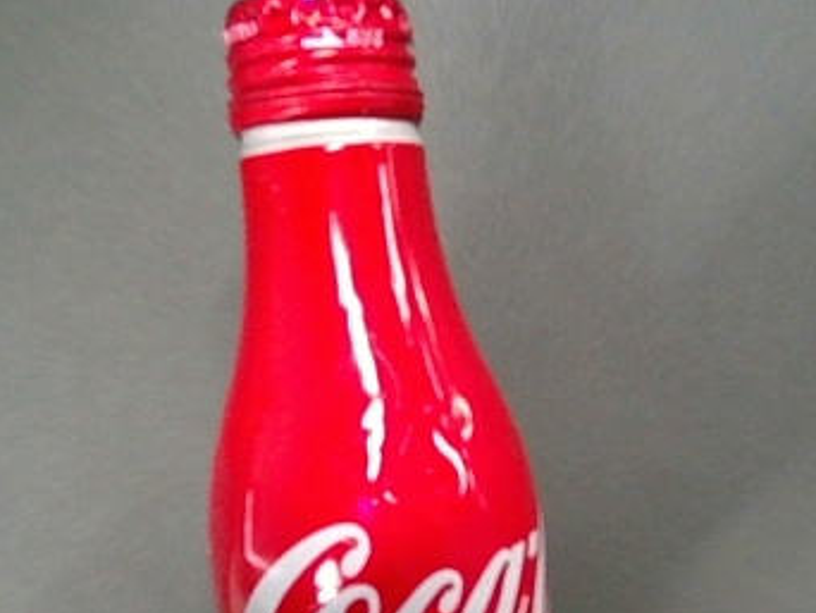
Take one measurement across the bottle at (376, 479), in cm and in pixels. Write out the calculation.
Real size ≈ 4.4 cm
Opposite edges: (211, 498), (529, 463)
Size in pixels = √((529 − 211)² + (498 − 463)²) = 320 px
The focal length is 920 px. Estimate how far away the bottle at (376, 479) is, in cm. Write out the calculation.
Distance = focal length × real size ÷ size in pixels = 920 × 4.4 ÷ 320 = 12.7 cm
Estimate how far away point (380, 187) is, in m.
0.12
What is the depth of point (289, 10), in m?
0.12
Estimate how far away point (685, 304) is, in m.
0.22
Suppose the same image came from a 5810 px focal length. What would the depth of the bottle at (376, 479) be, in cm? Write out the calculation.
Distance = focal length × real size ÷ size in pixels = 5810 × 4.4 ÷ 320 = 79.9 cm
